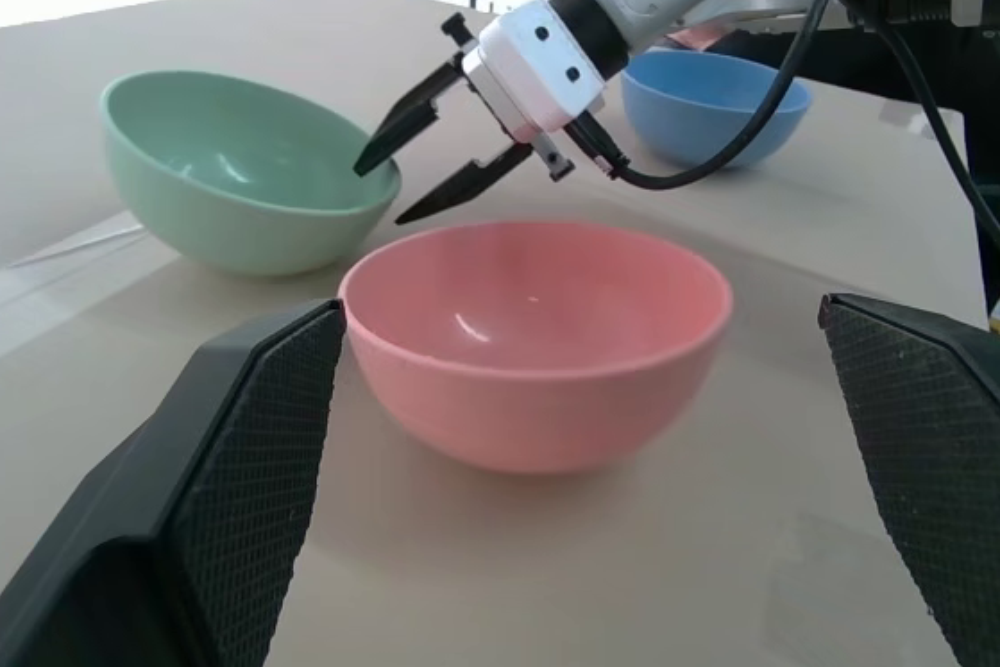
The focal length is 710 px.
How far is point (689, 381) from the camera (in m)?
0.214
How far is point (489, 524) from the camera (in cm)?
22.7
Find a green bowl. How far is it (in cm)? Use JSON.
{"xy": [231, 167], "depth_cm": 36.7}
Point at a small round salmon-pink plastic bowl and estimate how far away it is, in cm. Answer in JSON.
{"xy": [526, 346], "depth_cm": 29.8}
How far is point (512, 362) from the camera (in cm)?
29.2
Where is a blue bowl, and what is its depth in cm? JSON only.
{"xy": [689, 122], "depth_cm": 46.9}
